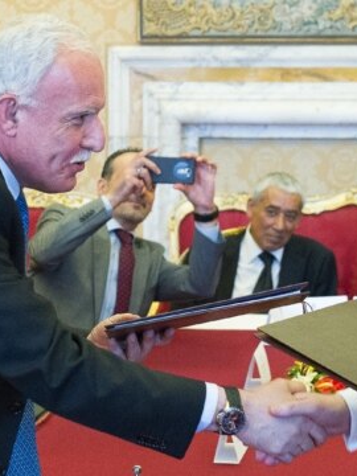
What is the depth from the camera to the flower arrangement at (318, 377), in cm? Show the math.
Edge pixels: (293, 363), (341, 389)
True size across the line of sight ≈ 13.3 cm
Size in the image = √((341 − 293)² + (389 − 363)²) = 55 px
Focal length ≈ 1130 px
Depth = focal length × true size ÷ size in the image = 1130 × 13.3 ÷ 55 = 273.3 cm
